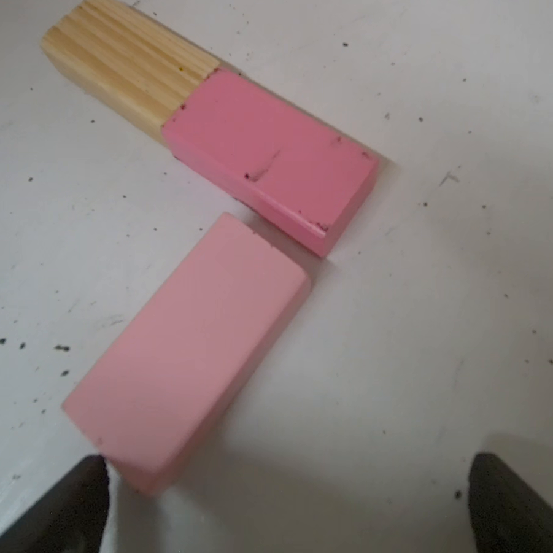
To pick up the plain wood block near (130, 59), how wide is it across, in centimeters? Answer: 3 cm
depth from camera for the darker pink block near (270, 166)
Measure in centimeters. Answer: 12 cm
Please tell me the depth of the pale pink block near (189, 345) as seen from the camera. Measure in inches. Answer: 4 in
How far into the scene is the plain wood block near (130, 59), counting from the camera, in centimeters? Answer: 14 cm
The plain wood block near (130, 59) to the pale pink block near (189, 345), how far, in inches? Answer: 4 in
